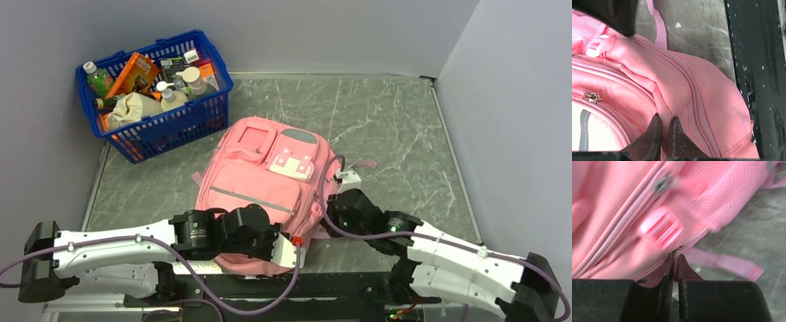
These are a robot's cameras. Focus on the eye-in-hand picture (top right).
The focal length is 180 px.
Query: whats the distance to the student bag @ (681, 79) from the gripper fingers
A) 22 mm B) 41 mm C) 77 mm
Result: B)
